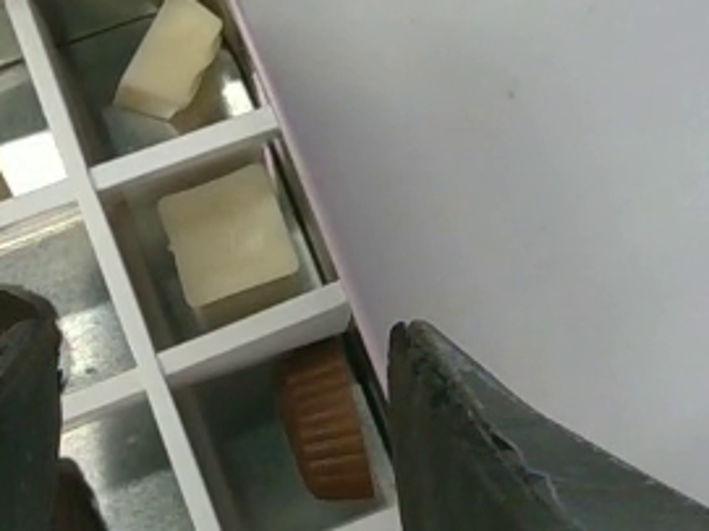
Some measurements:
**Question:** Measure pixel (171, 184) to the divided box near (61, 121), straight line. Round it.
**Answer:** 3 cm

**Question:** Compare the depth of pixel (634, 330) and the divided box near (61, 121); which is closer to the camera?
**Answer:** The divided box near (61, 121)

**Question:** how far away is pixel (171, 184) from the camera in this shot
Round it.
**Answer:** 25 cm

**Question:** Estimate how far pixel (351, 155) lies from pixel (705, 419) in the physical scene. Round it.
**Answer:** 11 cm

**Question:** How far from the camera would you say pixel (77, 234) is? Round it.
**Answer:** 27 cm

